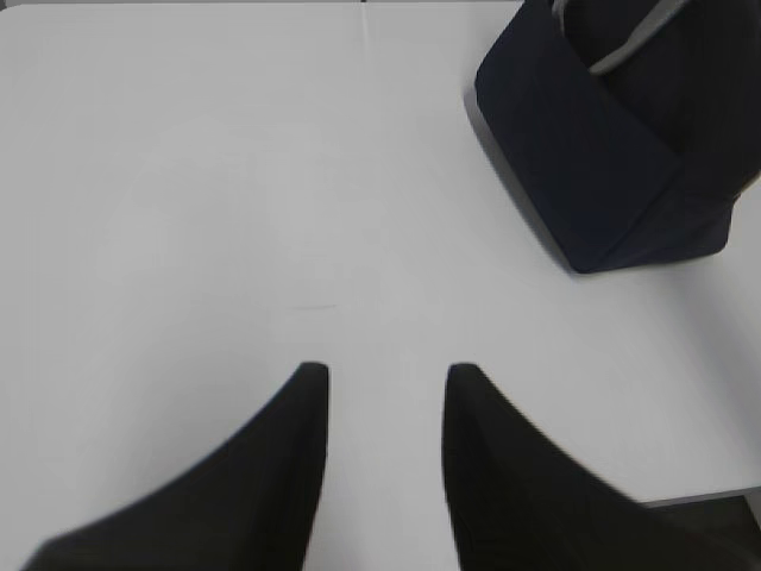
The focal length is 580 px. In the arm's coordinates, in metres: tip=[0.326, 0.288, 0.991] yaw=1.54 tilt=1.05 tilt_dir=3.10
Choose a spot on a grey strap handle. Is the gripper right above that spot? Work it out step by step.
Grey strap handle: at (637, 36)
Spot straight below the gripper: below the image
Error right in the image ≈ 0.163 m
Error up in the image ≈ 0.302 m
Image right, in the arm's axes = (cos(yaw), sin(yaw)) = (cos(1.54), sin(1.54)) = (0.031, 1.000)
Image up, in the arm's axes = (-sin(yaw), cos(yaw)) = (-1.000, 0.031)
Move = error right · image right + error up · image up = 0.163 · (0.031, 1.000) + 0.302 · (-1.000, 0.031) = (-0.297, 0.172) m
Target = tip + move = (0.326, 0.288) + (-0.297, 0.172) = (0.029, 0.460) m
Length of the move = √((-0.297)² + 0.172²) = 0.343 m
Lined up (within 0.02 m)? 0.343 ≥ 0.02, so no
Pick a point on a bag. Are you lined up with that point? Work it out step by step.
Bag: at (620, 106)
Spot straight below the gripper: below the image
Error right in the image ≈ 0.158 m
Error up in the image ≈ 0.278 m
Image right, in the arm's axes = (cos(yaw), sin(yaw)) = (cos(1.54), sin(1.54)) = (0.031, 1.000)
Image up, in the arm's axes = (-sin(yaw), cos(yaw)) = (-1.000, 0.031)
Move = error right · image right + error up · image up = 0.158 · (0.031, 1.000) + 0.278 · (-1.000, 0.031) = (-0.273, 0.167) m
Target = tip + move = (0.326, 0.288) + (-0.273, 0.167) = (0.053, 0.455) m
Length of the move = √((-0.273)² + 0.167²) = 0.320 m
Lined up (within 0.02 m)? 0.320 ≥ 0.02, so no
